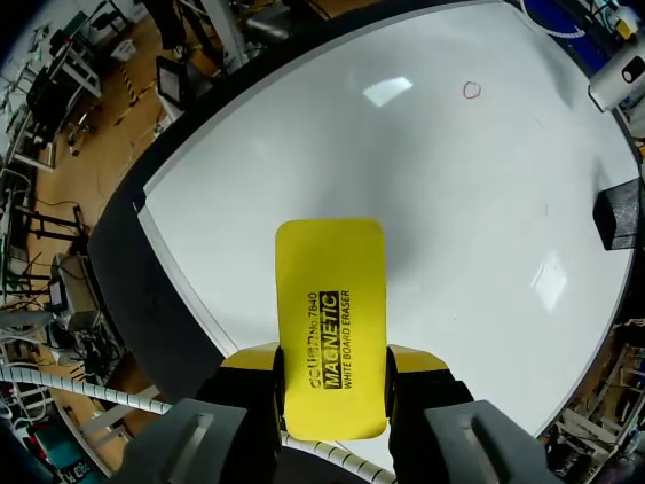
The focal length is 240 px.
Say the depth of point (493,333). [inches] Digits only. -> 6.9
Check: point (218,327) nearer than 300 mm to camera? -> Yep
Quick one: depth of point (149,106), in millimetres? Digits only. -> 1087
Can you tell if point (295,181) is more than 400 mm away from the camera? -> Nope
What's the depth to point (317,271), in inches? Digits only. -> 3.7
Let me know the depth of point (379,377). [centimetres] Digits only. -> 8.4
